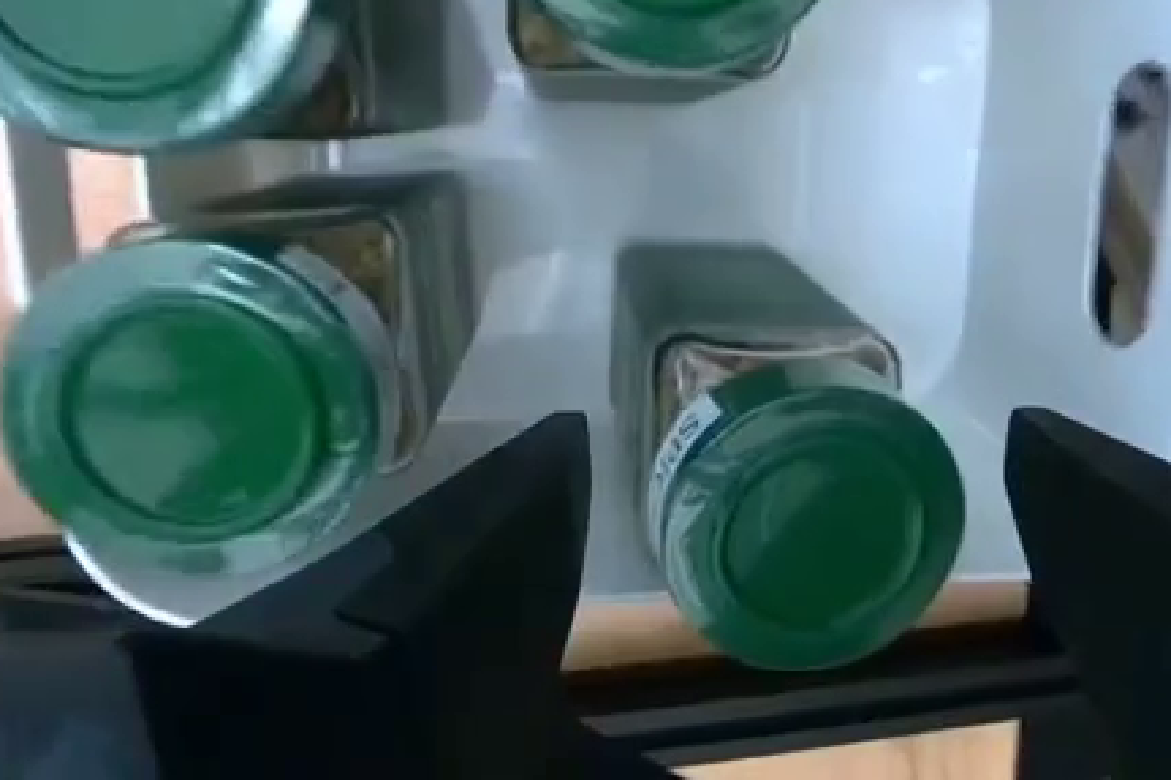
The real-world width of the lid located at (816,493) is close to 4cm.
Looking through the camera, the green-lidded jar located at (194,376) is about 11cm away.
